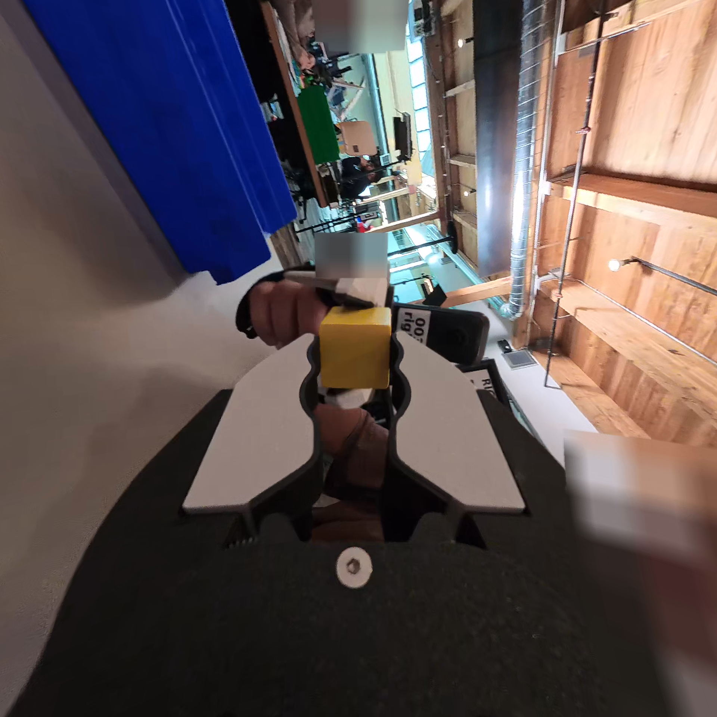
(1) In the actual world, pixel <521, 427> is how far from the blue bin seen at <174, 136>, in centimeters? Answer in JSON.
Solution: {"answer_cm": 34}
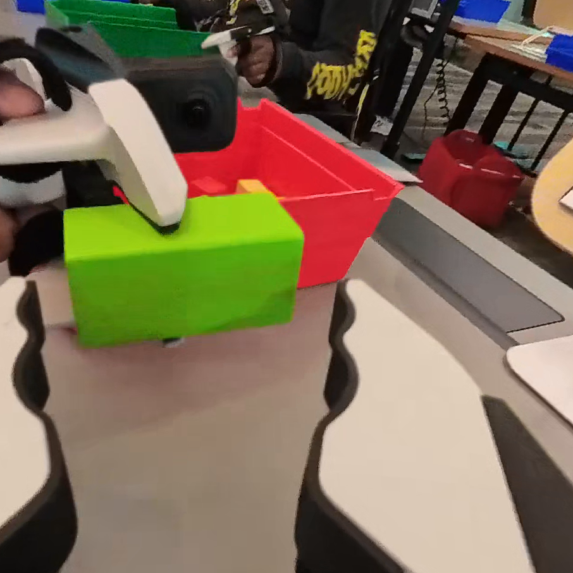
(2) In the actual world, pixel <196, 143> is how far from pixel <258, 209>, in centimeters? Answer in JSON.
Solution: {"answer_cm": 13}
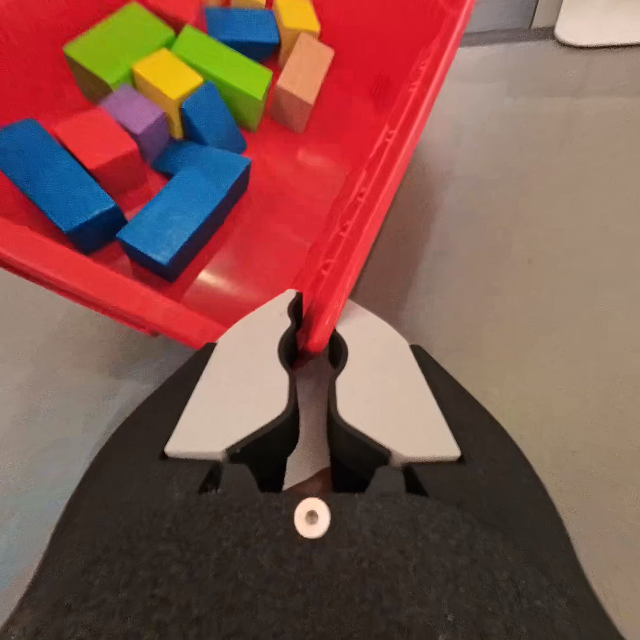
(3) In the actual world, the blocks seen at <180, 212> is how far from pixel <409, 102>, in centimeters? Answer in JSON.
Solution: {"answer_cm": 14}
